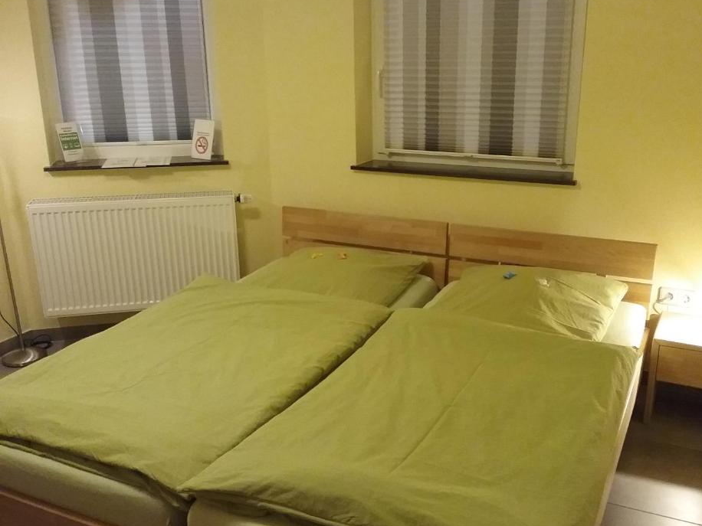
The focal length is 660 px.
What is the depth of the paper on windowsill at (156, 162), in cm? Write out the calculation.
Opposite edges: (145, 161), (171, 160)
Real size: about 14.5 cm
Size in the image = sqrt((171 - 145)^2 + (161 - 160)^2) = 26 px
Depth = focal length * real size / size in the image = 660 * 14.5 / 26 = 368.1 cm
